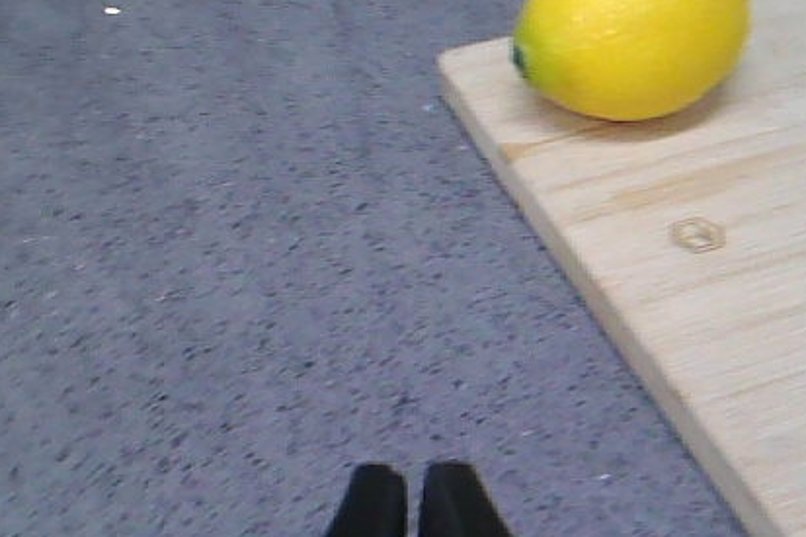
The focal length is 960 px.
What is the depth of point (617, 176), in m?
0.330
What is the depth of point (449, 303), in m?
0.315
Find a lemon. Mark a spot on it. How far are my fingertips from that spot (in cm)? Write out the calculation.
Where the fingertips would meet: pixel (411, 533), depth ≈ 11.6 cm
Lemon: pixel (633, 24), depth ≈ 31.1 cm
Forward = object depth - fingertip depth = 31.1 - 11.6 = 19.5 cm
Right of the fingertips ≈ 7.1 cm
Down from the fingertips ≈ -10.9 cm
Distance = √(forward² + right² + down²) = √(19.5² + 7.1² + (-10.9)²) = 23.4 cm
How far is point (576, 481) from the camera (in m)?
0.263
